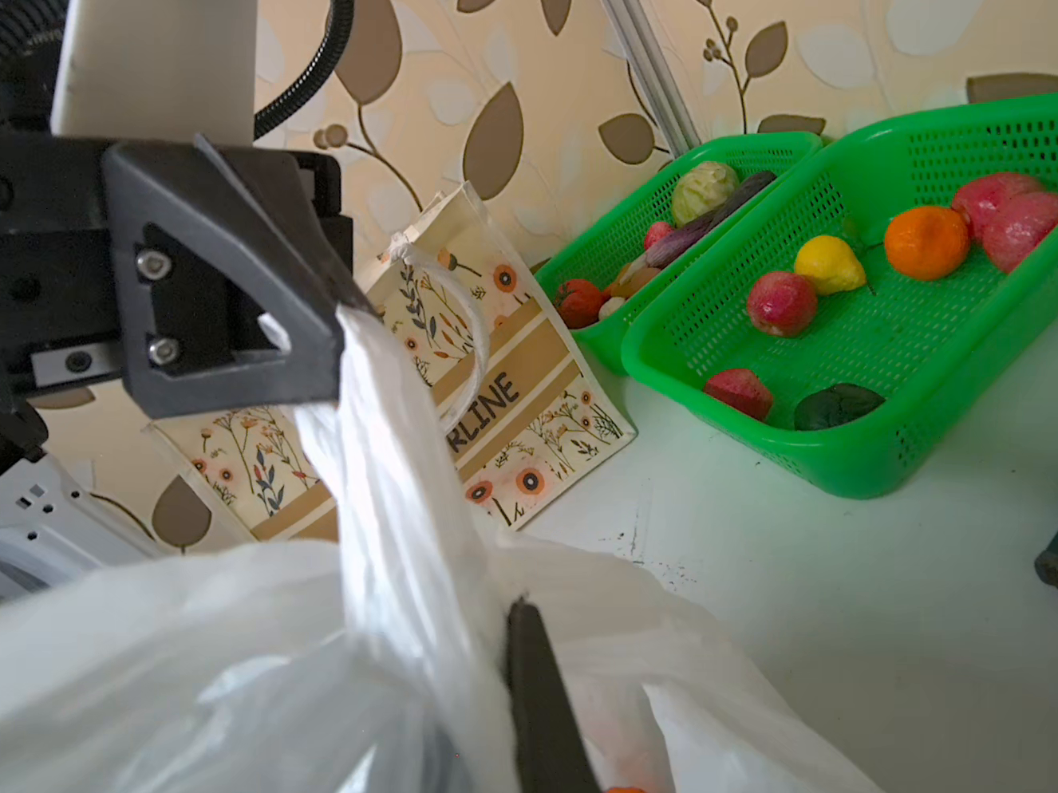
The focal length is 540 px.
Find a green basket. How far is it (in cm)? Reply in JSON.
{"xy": [882, 463], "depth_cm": 34.8}
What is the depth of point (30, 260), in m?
0.131
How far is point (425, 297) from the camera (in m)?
0.510
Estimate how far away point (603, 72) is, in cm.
78.6
